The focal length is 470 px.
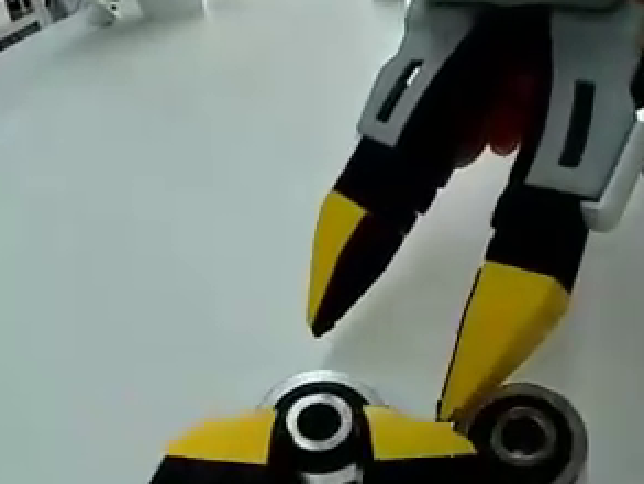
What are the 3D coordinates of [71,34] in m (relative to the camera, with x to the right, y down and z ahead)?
(-0.529, -0.420, 0.798)

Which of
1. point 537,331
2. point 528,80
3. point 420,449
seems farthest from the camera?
point 528,80

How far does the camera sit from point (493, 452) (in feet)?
0.382

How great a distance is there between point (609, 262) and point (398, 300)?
0.100 meters

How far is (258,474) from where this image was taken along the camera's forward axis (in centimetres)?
8.0

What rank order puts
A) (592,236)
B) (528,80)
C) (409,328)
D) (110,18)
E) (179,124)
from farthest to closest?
(110,18) > (179,124) > (592,236) > (409,328) > (528,80)

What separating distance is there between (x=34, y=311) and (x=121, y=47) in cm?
52.9

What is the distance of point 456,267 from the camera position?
197 millimetres

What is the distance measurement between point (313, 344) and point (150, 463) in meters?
0.076

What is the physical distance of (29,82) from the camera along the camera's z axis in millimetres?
551

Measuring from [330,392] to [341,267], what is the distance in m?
0.043

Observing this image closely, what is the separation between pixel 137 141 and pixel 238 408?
246 millimetres

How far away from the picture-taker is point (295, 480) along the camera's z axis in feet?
0.403

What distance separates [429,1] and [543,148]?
0.078 meters

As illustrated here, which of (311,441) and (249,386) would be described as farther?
(249,386)

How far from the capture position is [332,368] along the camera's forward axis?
16.6 centimetres

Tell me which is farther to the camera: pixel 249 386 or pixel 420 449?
pixel 249 386

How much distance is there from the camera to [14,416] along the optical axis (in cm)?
15.5

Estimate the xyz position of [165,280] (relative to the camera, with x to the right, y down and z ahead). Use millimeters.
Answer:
(-74, 19, 211)

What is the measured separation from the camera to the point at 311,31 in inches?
19.88

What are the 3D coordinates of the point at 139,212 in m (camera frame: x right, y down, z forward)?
(-0.107, -0.016, 0.257)

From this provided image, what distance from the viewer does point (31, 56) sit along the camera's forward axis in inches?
27.75

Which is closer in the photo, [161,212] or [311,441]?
[311,441]
